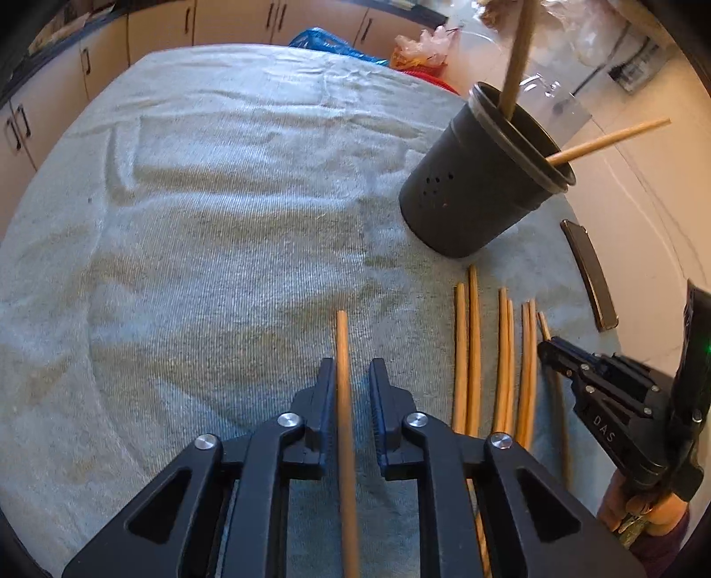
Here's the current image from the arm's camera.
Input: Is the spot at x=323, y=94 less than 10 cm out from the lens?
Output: Nope
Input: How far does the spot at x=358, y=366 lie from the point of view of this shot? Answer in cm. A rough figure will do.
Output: 13 cm
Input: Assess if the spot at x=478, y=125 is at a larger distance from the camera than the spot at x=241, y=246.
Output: Nope
